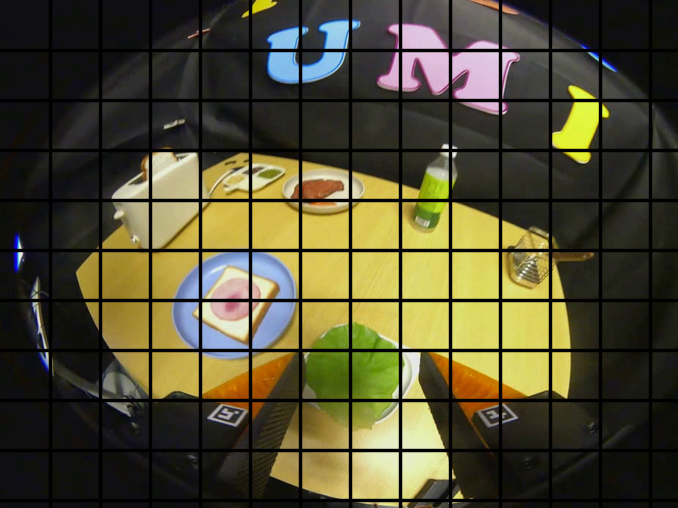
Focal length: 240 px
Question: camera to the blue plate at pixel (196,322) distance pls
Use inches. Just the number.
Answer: 12.2

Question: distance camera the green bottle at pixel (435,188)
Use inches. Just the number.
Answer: 16.3

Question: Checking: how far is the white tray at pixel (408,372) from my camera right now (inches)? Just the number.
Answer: 10.9

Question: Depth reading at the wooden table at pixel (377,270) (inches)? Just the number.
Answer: 16.5

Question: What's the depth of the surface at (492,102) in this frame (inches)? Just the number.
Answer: 15.3

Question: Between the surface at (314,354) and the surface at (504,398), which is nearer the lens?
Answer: surface at (504,398)

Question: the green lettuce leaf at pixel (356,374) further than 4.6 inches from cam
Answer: Yes.

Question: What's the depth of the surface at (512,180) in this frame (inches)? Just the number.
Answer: 20.8

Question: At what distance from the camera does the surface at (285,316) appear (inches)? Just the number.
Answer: 13.2

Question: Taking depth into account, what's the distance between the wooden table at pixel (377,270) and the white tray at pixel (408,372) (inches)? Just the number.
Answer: 8.2

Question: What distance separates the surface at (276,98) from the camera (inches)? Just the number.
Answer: 25.0

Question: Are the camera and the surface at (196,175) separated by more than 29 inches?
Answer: No.

